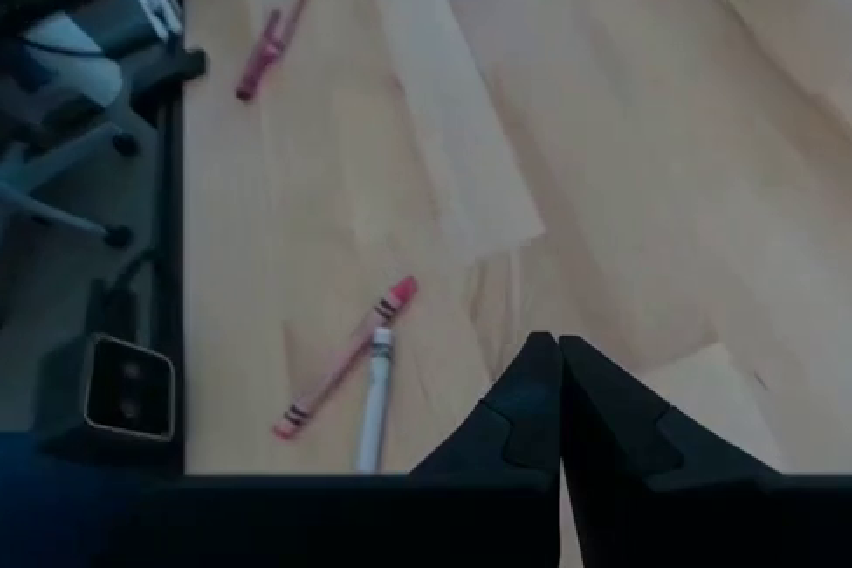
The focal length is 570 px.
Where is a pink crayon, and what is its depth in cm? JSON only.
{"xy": [299, 413], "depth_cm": 25.5}
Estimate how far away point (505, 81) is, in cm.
32.2
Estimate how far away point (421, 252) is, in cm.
28.2
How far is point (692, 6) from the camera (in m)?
0.312
